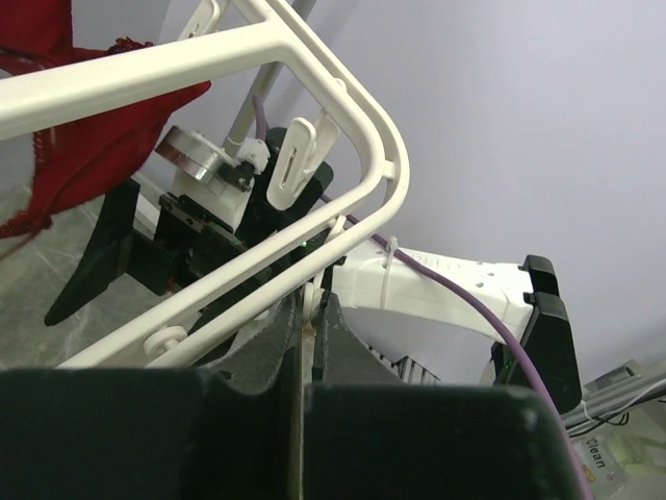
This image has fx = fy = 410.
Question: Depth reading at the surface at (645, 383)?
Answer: The surface at (645, 383) has a depth from the camera of 69.7 centimetres.

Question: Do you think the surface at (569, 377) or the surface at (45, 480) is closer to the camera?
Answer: Out of the surface at (569, 377) and the surface at (45, 480), closest to the camera is the surface at (45, 480).

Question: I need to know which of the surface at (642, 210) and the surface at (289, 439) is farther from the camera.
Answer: Between the surface at (642, 210) and the surface at (289, 439), the greater distance from the camera belongs to the surface at (642, 210).

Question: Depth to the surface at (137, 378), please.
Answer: Along the camera's viewing axis, the surface at (137, 378) is 3.4 centimetres out.

